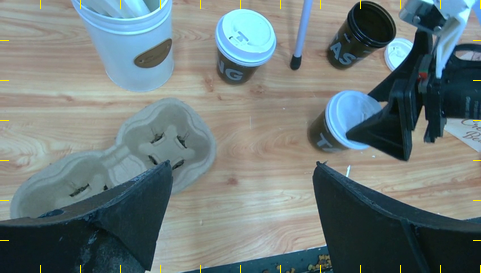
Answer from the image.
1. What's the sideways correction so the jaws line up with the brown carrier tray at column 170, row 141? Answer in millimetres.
Left 101 mm
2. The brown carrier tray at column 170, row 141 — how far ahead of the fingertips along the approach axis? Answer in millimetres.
Approx. 127 mm
